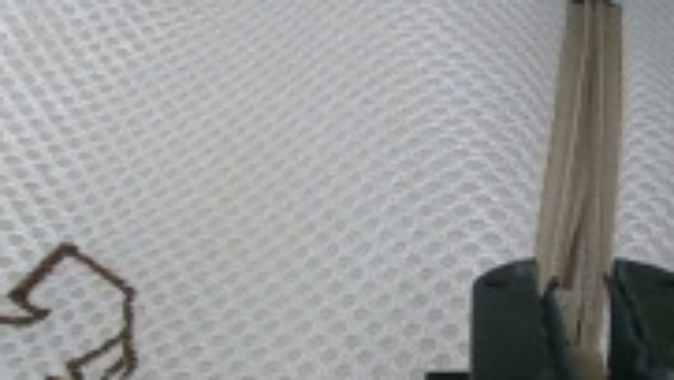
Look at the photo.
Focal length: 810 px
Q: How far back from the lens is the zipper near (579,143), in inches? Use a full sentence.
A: The zipper near (579,143) is at a depth of 6.7 inches.
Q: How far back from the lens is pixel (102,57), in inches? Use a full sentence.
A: Pixel (102,57) is at a depth of 8.1 inches.
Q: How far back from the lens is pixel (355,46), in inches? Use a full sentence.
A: Pixel (355,46) is at a depth of 7.7 inches.
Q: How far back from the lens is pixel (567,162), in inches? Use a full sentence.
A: Pixel (567,162) is at a depth of 6.6 inches.
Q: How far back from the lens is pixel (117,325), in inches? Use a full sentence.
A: Pixel (117,325) is at a depth of 6.6 inches.
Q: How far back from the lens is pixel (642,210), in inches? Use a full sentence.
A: Pixel (642,210) is at a depth of 6.1 inches.
